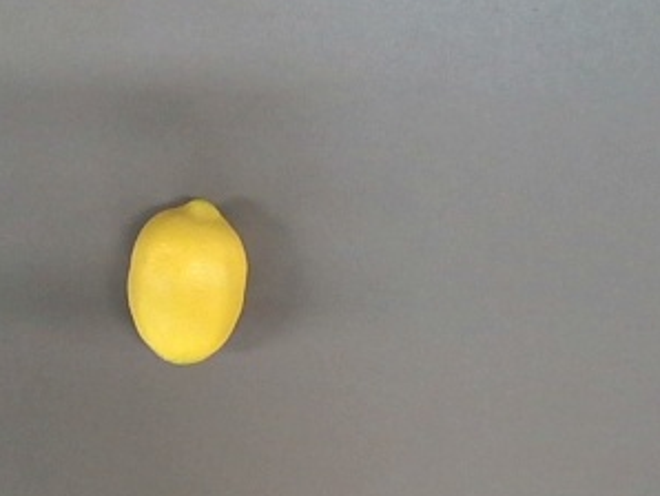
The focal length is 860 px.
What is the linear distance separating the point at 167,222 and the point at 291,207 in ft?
0.24

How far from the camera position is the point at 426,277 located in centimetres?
50.6

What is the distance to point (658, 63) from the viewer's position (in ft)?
1.56

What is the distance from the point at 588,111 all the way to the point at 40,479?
1.315 feet

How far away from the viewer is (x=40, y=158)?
0.49 m

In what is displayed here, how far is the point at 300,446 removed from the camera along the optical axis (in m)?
0.53

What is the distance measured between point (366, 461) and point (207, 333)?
0.15 meters

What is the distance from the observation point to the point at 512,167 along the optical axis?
49.1 centimetres

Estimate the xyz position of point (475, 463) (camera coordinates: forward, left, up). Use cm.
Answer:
(53.7, -9.1, -13.7)

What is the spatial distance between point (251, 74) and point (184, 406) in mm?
205

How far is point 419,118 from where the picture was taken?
0.48 m

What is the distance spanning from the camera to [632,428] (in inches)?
20.96

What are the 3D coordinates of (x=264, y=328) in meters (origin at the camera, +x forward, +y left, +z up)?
(0.514, 0.040, -0.049)

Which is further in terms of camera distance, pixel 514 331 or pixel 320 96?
pixel 514 331

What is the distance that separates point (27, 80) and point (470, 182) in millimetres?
254

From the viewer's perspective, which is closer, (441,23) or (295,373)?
(441,23)

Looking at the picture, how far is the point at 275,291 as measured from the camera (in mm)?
508

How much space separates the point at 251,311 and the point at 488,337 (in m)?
0.14

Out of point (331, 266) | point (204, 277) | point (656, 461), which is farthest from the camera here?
point (656, 461)

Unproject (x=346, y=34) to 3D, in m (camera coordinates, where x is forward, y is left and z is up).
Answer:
(0.471, -0.009, 0.115)

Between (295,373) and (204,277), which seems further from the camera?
(295,373)

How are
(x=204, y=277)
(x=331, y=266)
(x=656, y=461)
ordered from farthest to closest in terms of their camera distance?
(x=656, y=461) → (x=331, y=266) → (x=204, y=277)

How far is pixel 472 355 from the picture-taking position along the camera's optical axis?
519mm
